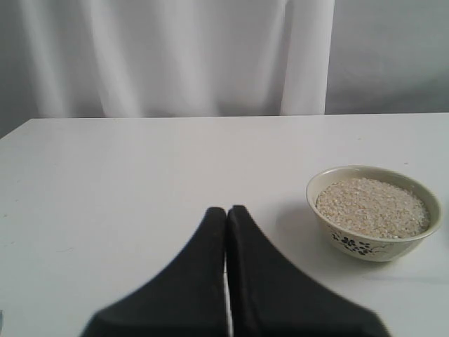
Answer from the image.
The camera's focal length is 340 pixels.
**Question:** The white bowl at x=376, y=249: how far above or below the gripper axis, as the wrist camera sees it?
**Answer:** Should be 112 mm down.

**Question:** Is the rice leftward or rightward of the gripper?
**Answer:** right

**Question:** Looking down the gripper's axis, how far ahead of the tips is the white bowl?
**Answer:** 152 mm in the pointing direction.

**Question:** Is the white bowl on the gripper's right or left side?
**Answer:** My answer: right.

